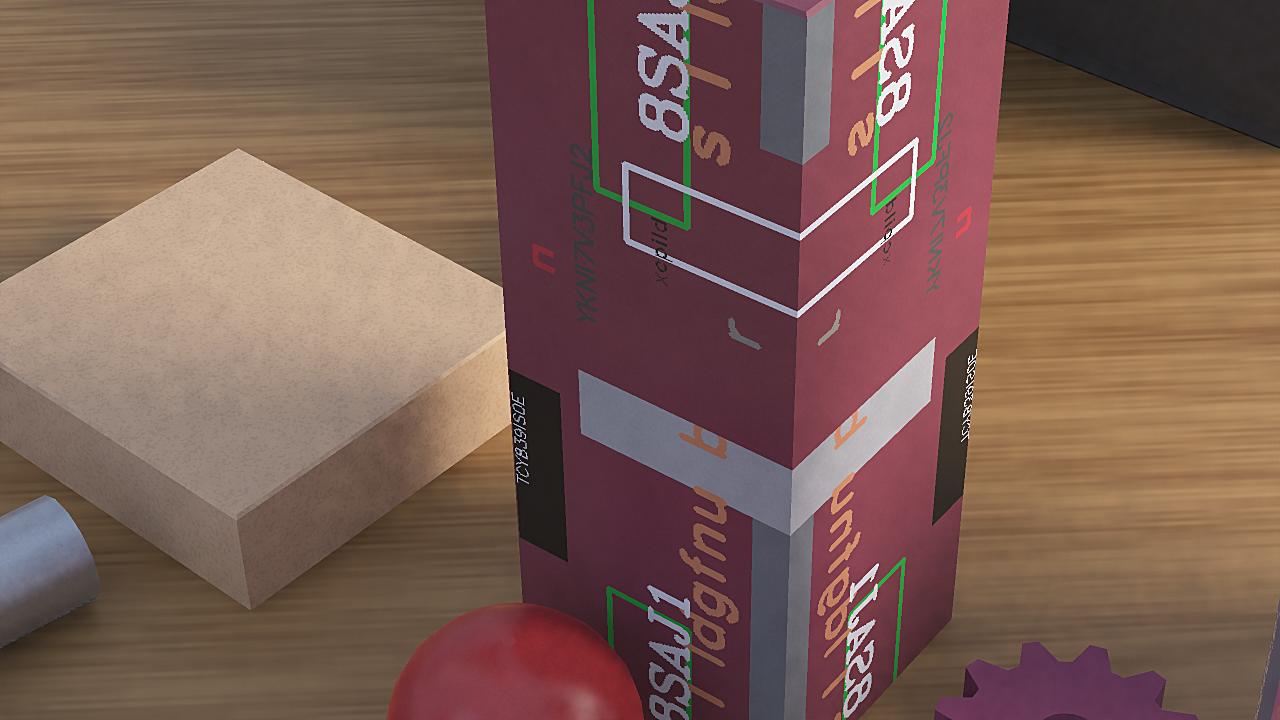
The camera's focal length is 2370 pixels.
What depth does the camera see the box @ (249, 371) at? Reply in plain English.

The depth is 22.6 inches.

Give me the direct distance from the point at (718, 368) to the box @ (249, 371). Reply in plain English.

I get 6.7 inches.

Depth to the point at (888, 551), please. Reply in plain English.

19.7 inches from the camera.

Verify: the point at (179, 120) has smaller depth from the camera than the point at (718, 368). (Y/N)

N

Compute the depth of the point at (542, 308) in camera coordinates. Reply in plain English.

Roughly 18.4 inches from the viewpoint.

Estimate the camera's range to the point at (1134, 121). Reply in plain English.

About 28.0 inches.

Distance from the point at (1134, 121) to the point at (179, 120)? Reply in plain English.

My estimate is 11.3 inches.

